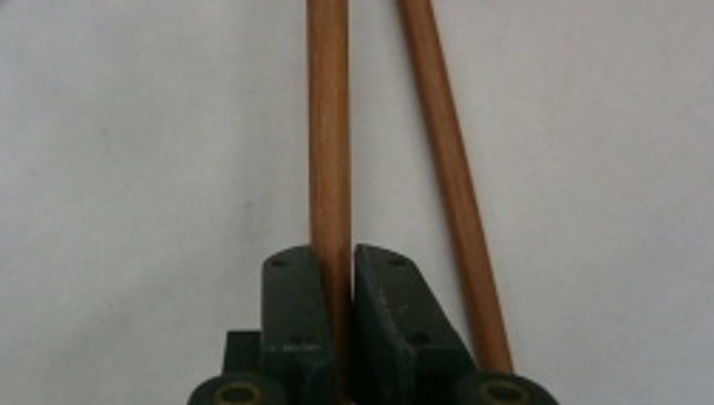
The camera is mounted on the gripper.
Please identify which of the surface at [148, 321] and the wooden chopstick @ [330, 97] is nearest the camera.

Checking the surface at [148, 321] against the wooden chopstick @ [330, 97], the one with less depth is the wooden chopstick @ [330, 97].

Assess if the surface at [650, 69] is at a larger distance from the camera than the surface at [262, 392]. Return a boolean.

True

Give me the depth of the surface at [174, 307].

The depth of the surface at [174, 307] is 12.3 cm.

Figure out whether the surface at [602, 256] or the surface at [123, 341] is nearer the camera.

In this photo, of the surface at [123, 341] and the surface at [602, 256], the one closer to the camera is the surface at [123, 341].

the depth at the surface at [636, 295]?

Judging by eye, the surface at [636, 295] is 14.0 cm from the camera.

